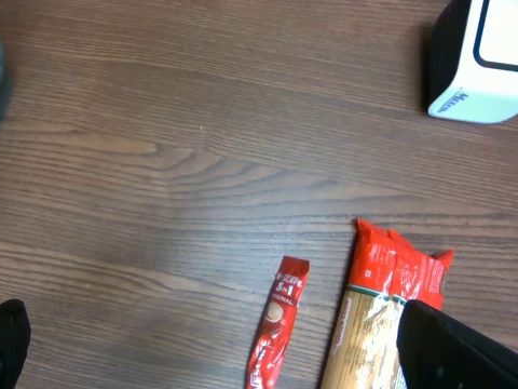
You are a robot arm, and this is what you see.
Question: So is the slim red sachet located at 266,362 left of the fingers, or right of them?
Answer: right

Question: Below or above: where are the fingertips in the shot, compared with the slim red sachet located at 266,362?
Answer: above

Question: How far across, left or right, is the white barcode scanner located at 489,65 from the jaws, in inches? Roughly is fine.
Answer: 10 right

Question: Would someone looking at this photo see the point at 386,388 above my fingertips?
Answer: no

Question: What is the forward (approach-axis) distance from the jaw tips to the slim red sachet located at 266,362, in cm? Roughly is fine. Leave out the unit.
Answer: 14

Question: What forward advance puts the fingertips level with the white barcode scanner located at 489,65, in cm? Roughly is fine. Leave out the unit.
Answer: 27

